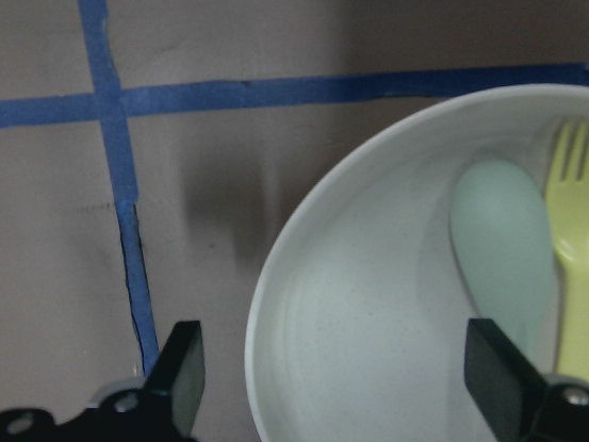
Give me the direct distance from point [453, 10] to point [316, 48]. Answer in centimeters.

About 5.0 centimeters apart.

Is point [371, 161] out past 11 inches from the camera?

No

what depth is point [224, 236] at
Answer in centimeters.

About 19.9 centimeters from the camera.

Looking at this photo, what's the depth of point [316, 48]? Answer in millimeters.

Estimated at 178 millimeters.

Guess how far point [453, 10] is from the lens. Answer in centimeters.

I'd estimate 17.4 centimeters.

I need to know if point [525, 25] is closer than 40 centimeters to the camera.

Yes

